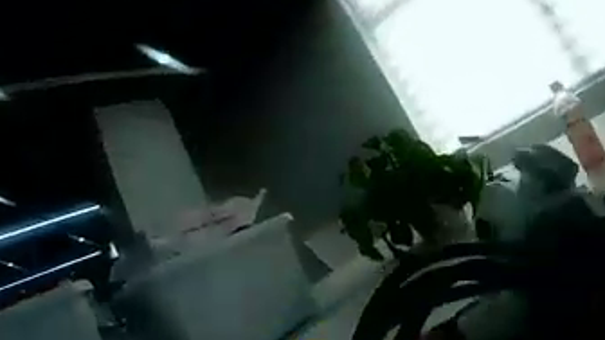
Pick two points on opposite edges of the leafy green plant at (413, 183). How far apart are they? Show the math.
Actual span ~ 27.8 cm
Edges: (390, 248), (427, 145)
Span in pixels = sqrt((427 - 390)**2 + (248 - 145)**2) = 109 px
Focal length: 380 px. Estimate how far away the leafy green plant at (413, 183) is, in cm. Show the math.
Distance from the camera = focal length * actual span / span in pixels = 380 * 27.8 / 109 = 96.9 cm
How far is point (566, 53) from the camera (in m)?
1.98
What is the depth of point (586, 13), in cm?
183.7
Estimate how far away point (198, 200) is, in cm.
296.1
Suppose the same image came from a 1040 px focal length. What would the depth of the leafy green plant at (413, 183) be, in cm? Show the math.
Distance from the camera = focal length * actual span / span in pixels = 1040 * 27.8 / 109 = 265.2 cm
